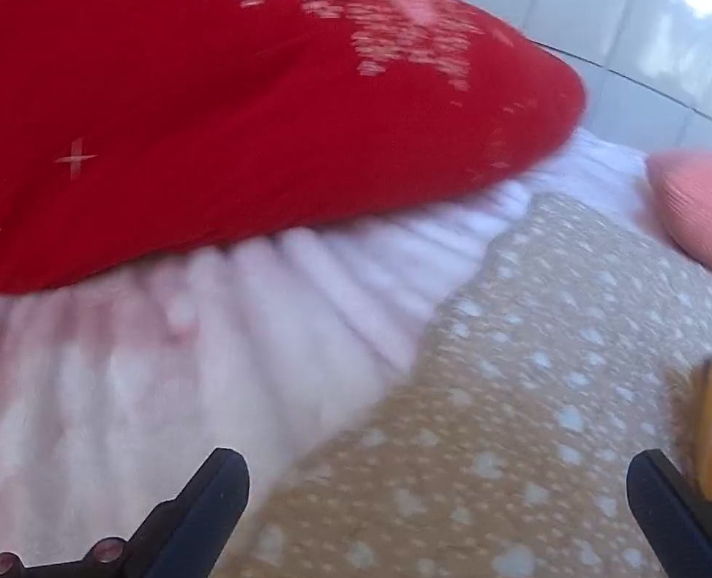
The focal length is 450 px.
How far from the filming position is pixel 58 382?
186 millimetres

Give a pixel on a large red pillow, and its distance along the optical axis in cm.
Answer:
(152, 87), 19.5 cm

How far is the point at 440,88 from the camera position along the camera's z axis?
0.966 feet

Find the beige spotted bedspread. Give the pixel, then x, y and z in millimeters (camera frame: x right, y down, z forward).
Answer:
[445,524], at (31, 90, 152)

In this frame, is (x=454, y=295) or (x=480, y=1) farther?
(x=480, y=1)

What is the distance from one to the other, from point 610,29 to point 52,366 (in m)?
2.163

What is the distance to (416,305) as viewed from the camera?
0.900ft

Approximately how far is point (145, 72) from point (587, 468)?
291mm

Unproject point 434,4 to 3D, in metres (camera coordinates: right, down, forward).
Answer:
(0.050, -0.219, 0.292)

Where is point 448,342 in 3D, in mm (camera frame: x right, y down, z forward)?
(50, 29, 242)

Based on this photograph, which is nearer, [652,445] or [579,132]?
[652,445]

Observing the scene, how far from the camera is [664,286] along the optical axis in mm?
348

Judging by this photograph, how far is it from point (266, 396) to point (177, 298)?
9.2 cm

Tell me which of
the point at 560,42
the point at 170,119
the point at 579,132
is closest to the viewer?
the point at 170,119

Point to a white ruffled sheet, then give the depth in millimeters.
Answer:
[114, 373], 200 millimeters

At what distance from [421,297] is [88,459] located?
21.1cm

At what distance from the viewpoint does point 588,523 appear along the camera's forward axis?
156mm

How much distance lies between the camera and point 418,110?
0.951 ft

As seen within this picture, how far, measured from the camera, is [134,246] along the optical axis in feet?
0.814

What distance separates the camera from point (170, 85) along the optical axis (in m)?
0.199
